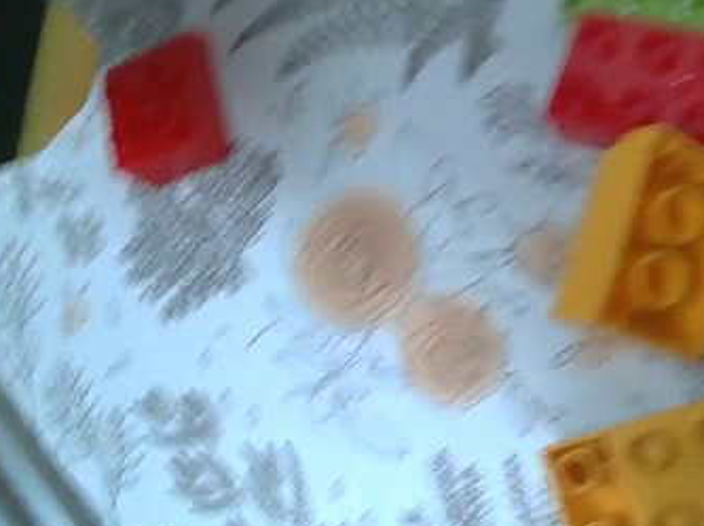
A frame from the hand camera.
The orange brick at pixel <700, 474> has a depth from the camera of 6.8 inches.
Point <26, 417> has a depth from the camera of 11.2 inches.
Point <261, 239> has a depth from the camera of 10.2 inches.
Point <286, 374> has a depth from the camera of 9.7 inches.
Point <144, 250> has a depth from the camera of 11.0 inches.
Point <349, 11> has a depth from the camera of 10.5 inches.
